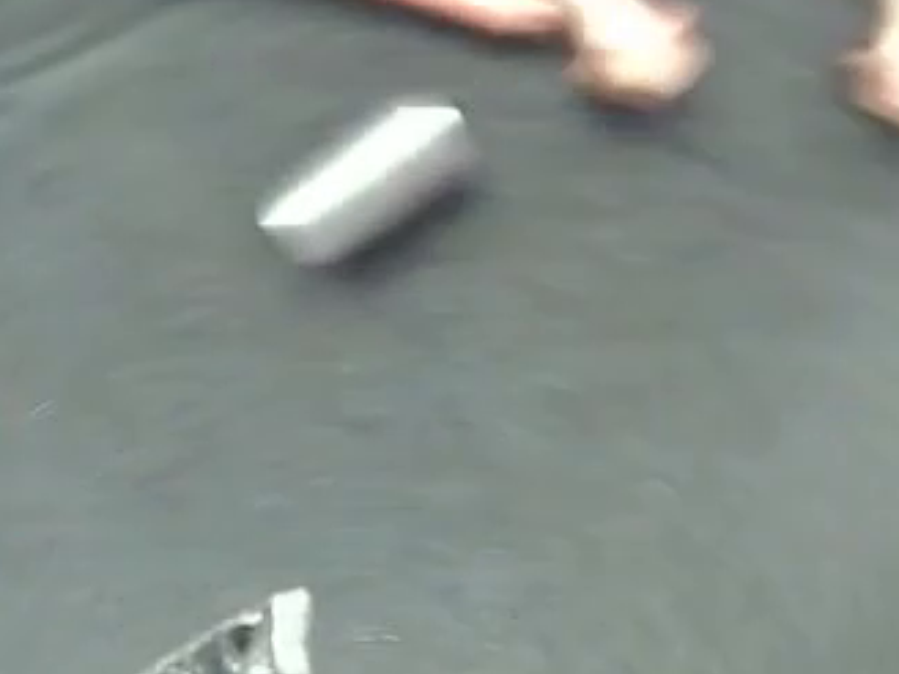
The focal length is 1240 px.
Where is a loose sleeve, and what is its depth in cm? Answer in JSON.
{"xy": [368, 182], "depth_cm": 22.6}
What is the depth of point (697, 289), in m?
0.239
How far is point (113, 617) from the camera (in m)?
0.260
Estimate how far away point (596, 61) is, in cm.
22.1
